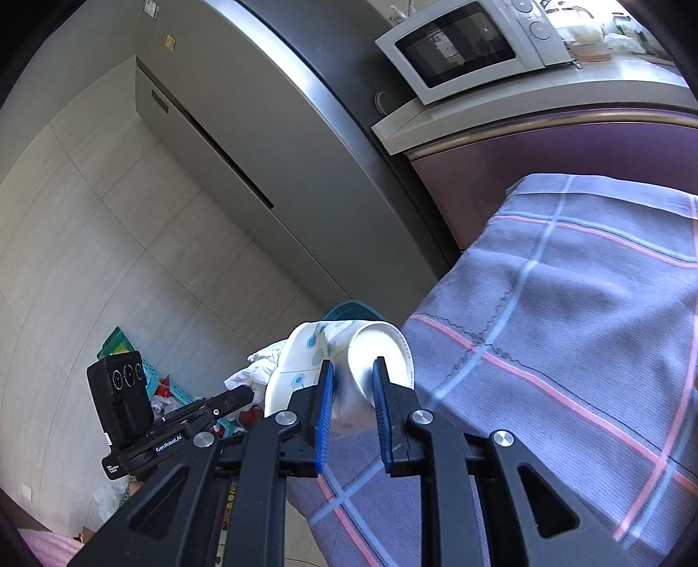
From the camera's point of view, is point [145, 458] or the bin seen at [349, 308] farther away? bin seen at [349, 308]
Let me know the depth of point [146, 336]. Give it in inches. 41.2
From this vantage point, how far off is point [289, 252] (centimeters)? 117.7
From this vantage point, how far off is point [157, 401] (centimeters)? 85.7
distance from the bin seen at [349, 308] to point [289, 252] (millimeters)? 819
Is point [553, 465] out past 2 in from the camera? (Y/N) Y
